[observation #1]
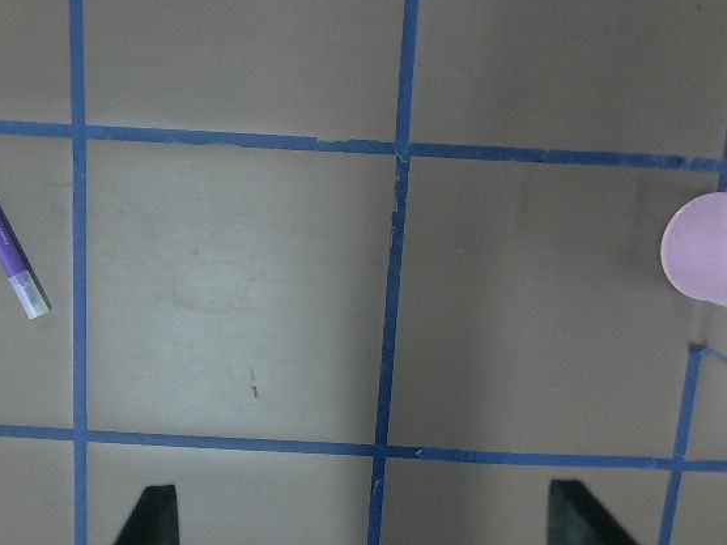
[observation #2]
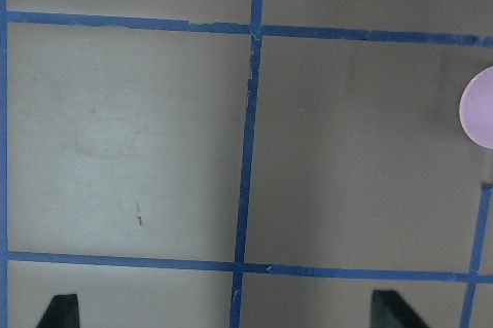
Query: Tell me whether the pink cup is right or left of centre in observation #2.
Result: Right
